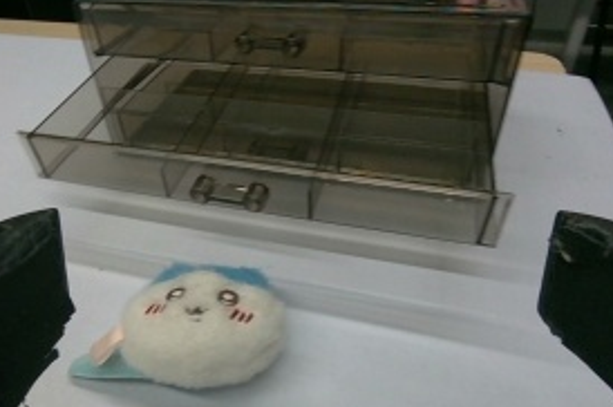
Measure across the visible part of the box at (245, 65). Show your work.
Real size: about 23.1 cm
Endpoints: (86, 46), (506, 98)
Apparent size = sqrt((506 - 86)^2 + (98 - 46)^2) = 423 px
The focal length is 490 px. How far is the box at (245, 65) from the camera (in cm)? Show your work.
Depth = focal length * real size / apparent size = 490 * 23.1 / 423 = 26.8 cm
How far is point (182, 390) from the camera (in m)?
0.194
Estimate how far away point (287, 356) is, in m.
0.203
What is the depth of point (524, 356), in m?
0.196
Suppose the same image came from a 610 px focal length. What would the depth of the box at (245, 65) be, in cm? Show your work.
Depth = focal length * real size / apparent size = 610 * 23.1 / 423 = 33.3 cm
